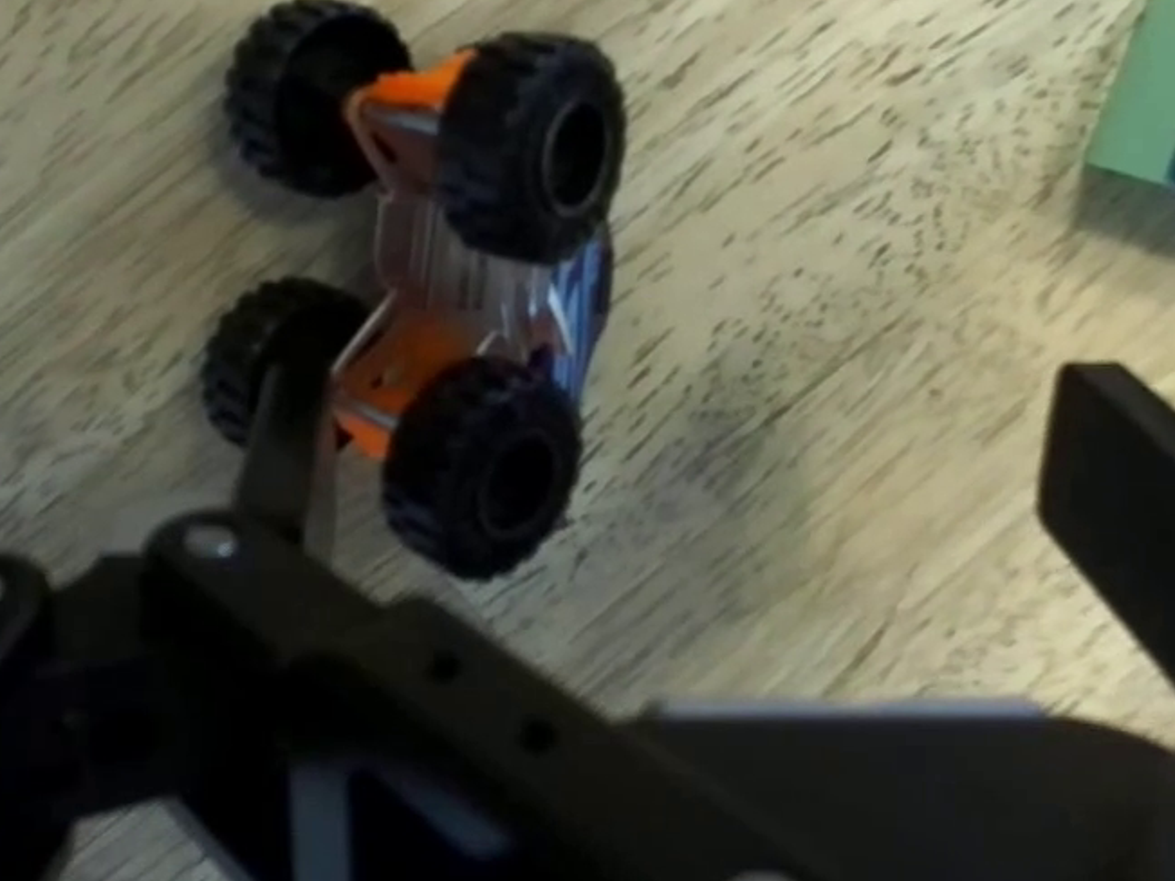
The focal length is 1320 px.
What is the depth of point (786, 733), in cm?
9.4
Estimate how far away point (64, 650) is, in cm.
11.0
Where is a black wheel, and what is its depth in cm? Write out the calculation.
Location: (318, 44)
Edges: (280, 183), (342, 1)
Size in pixels = √((342 - 280)² + (183 - 1)²) = 192 px
Real size ≈ 2.6 cm
Distance from the camera = focal length × real size / size in pixels = 1320 × 2.6 / 192 = 17.9 cm
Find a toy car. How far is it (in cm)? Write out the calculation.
Location: (486, 138)
Edges: (387, 520), (429, 68)
Size in pixels = √((429 - 387)² + (520 - 68)²) = 454 px
Real size ≈ 5.7 cm
Distance from the camera = focal length × real size / size in pixels = 1320 × 5.7 / 454 = 16.6 cm
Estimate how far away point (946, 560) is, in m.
0.234
